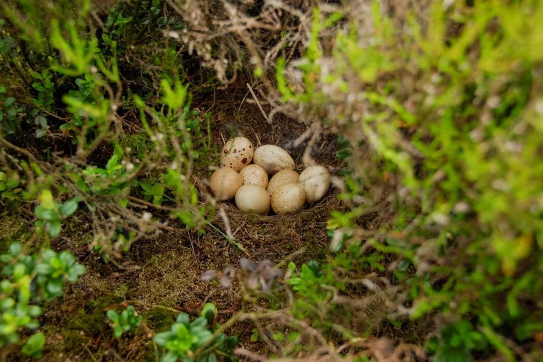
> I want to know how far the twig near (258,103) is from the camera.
Somewhere near 21.4 inches.
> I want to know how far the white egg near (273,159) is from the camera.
Somewhere near 21.2 inches.
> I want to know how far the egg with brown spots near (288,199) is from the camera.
Somewhere near 19.7 inches.
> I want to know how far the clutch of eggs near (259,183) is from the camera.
Somewhere near 20.6 inches.
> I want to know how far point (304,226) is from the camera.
Somewhere near 19.0 inches.
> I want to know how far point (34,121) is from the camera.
Somewhere near 17.0 inches.
